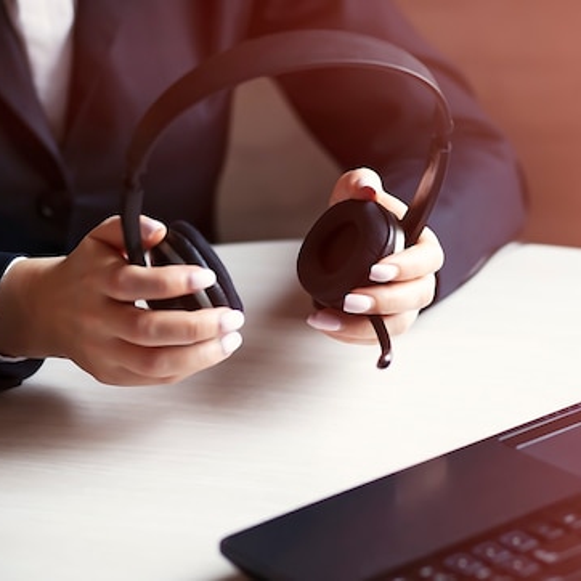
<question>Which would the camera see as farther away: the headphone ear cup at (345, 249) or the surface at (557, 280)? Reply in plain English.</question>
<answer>That's the surface at (557, 280).</answer>
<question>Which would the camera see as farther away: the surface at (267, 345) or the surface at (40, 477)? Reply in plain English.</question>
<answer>That's the surface at (267, 345).</answer>
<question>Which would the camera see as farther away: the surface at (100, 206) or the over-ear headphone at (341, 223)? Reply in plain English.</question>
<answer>That's the surface at (100, 206).</answer>
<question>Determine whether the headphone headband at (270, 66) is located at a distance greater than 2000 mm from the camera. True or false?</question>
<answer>false</answer>
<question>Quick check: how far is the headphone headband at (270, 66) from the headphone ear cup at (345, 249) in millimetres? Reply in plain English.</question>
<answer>~148 mm</answer>
